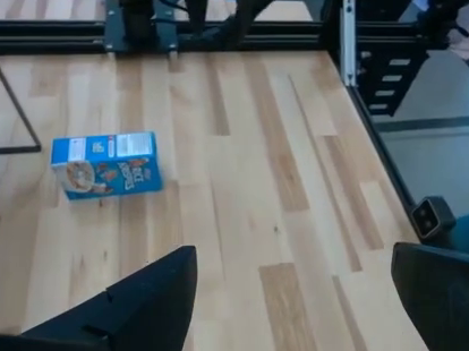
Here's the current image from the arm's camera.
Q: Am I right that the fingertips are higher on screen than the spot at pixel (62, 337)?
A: yes
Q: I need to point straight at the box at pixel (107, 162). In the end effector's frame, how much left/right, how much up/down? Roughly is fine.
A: 20 cm left and 5 cm down
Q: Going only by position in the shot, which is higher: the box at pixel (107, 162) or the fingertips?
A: the box at pixel (107, 162)
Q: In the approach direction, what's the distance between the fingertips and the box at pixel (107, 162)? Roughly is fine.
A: 33 cm
